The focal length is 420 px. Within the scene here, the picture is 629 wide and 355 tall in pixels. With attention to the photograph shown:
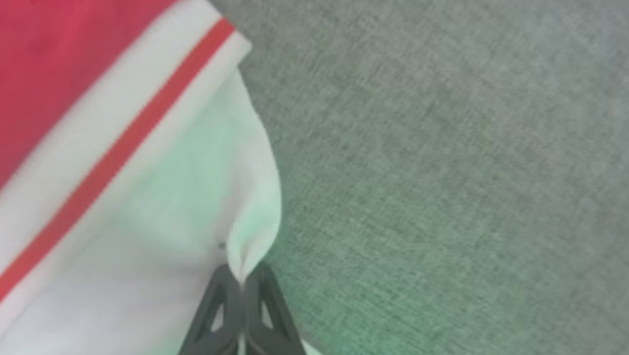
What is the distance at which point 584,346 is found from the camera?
13.1 centimetres

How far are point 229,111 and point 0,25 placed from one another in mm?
52

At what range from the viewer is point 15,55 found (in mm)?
79

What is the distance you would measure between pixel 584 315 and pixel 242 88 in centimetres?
11.4

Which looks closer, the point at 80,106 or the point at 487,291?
the point at 80,106

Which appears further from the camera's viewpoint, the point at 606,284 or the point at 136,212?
the point at 606,284

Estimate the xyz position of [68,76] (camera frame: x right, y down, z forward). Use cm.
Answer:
(-5.1, -2.2, 8.1)

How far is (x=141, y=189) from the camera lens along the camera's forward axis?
86 millimetres

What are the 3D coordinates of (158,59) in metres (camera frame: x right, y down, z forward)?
(-0.033, -0.025, 0.086)

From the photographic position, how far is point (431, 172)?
0.117 m

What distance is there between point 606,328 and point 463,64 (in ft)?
0.281

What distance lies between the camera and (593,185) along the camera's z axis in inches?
5.08

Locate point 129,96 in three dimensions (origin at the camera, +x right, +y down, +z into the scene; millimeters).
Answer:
(-39, -17, 84)

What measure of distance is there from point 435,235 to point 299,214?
0.037 m

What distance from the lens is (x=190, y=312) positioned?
88 millimetres

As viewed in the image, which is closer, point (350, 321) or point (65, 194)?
point (65, 194)

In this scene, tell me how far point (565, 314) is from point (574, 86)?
2.45 inches

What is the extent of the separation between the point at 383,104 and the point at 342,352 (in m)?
0.065

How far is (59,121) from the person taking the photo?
0.080 m

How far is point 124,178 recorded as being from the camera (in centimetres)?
8.4

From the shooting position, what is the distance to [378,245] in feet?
0.374
